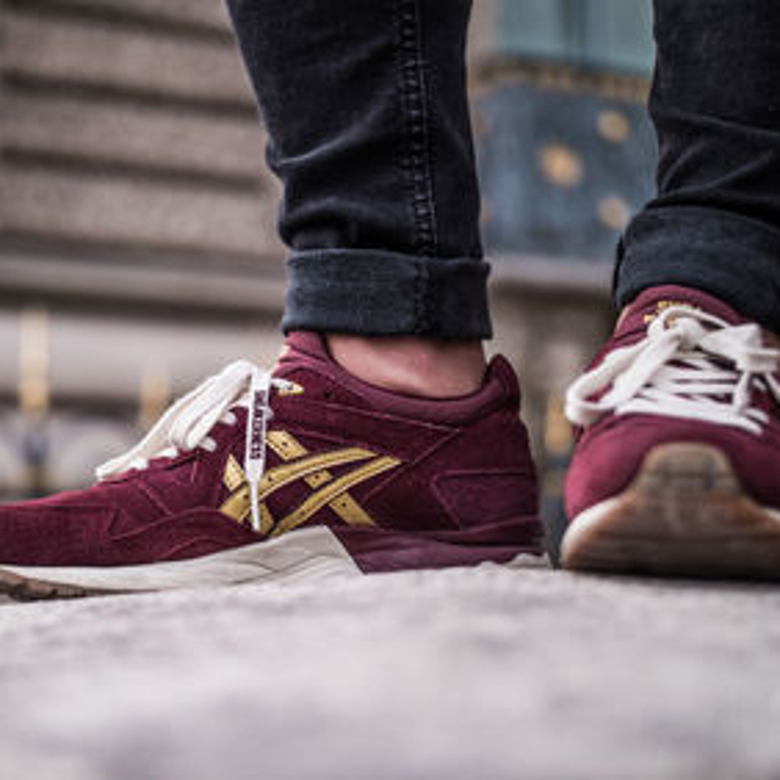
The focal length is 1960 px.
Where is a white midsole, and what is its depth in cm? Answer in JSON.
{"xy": [230, 565], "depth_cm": 103.4}
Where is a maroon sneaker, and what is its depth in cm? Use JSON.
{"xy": [283, 488], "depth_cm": 103.5}
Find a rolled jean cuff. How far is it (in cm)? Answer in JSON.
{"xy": [726, 264], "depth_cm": 95.3}
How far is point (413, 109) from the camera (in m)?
1.010
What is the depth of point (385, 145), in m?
1.013
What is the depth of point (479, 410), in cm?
105.3
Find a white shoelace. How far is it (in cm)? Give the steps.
Location: (687, 374)
Edge pixels: (571, 385), (775, 372)
Span in pixels = sqrt((775 - 571)^2 + (385 - 372)^2) = 204 px
Real span ≈ 9.7 cm
Distance = focal length * real span / span in pixels = 1960 * 9.7 / 204 = 93.2 cm
